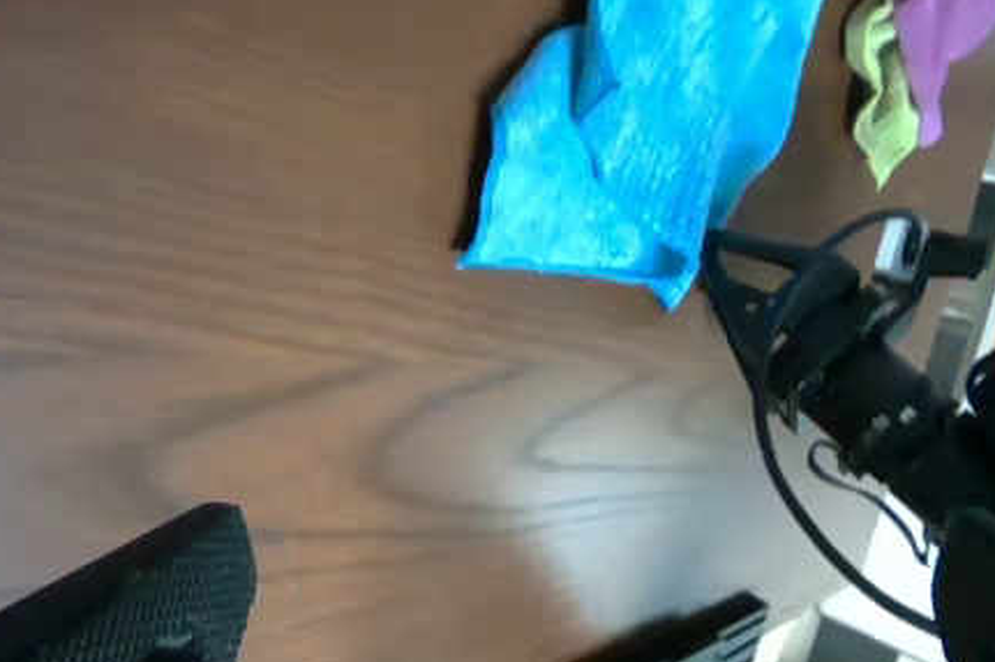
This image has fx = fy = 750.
the blue cloth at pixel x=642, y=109 forward distance from tips along the tool axis ... 28 cm
required lateral move for the blue cloth ... right
